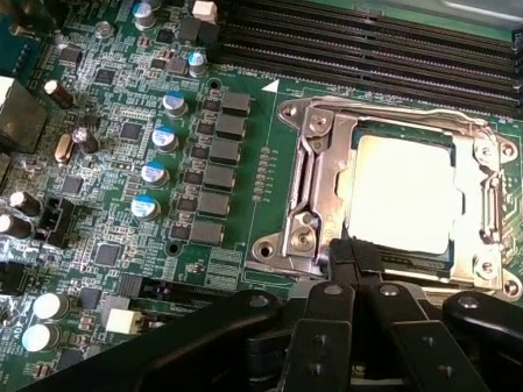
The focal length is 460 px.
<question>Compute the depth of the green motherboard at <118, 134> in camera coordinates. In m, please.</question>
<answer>0.174</answer>
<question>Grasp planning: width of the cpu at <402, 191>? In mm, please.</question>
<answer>45</answer>
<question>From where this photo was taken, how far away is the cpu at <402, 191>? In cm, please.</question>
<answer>17.3</answer>
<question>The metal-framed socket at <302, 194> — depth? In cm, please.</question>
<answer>17.1</answer>
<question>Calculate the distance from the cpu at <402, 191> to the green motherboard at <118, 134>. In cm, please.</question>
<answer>11.0</answer>
